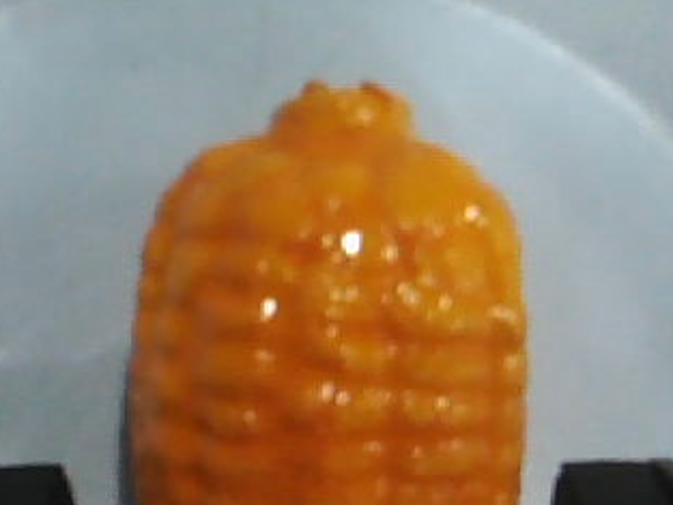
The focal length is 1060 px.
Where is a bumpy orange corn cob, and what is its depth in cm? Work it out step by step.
Pixel: (330, 329)
Endpoints: (134, 442), (521, 442)
Size in the image = 521 - 134 = 387 px
Real size ≈ 4.1 cm
Distance = focal length · real size / size in the image = 1060 · 4.1 / 387 = 11.2 cm
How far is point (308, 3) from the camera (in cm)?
14.2
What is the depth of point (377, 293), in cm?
10.3
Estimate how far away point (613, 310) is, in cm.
14.7
